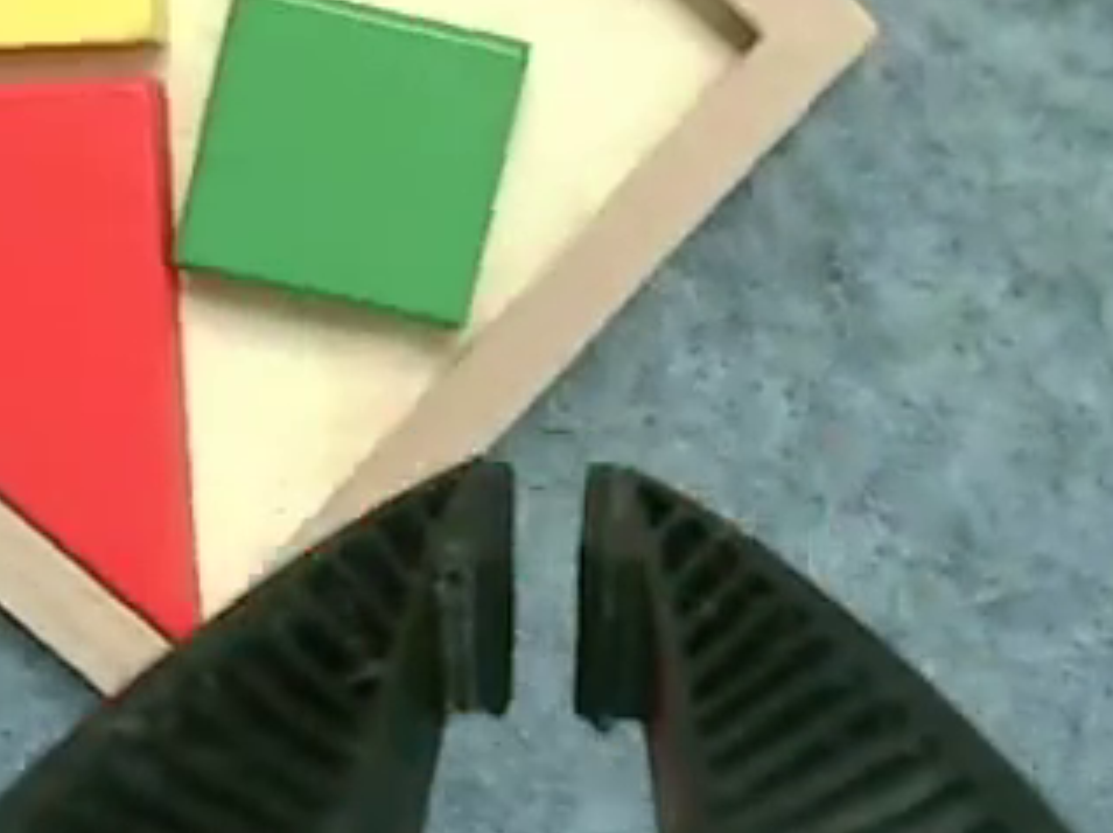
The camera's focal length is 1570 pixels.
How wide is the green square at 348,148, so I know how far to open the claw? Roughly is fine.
3 cm
